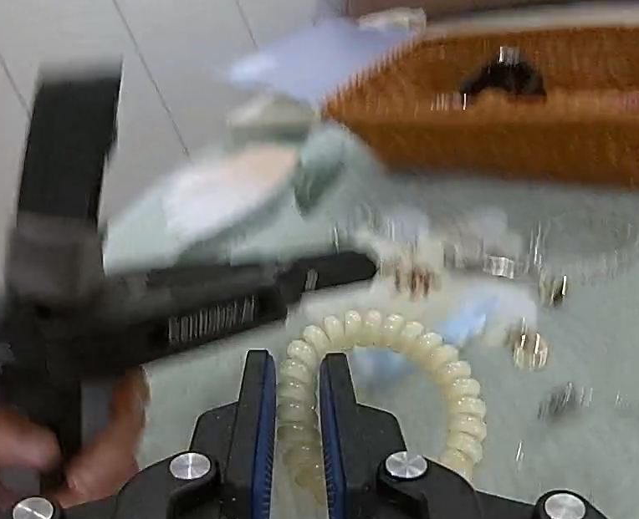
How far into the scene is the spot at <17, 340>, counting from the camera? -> 142 mm.
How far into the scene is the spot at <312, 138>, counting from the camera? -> 528 mm.
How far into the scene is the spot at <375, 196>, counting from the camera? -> 382 mm.
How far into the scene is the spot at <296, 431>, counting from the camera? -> 123 mm.
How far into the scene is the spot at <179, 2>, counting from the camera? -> 1302 mm.
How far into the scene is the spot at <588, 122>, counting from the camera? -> 249 mm.
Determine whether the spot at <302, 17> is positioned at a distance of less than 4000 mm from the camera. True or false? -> True.
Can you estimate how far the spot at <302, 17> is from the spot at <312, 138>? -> 1371 mm.
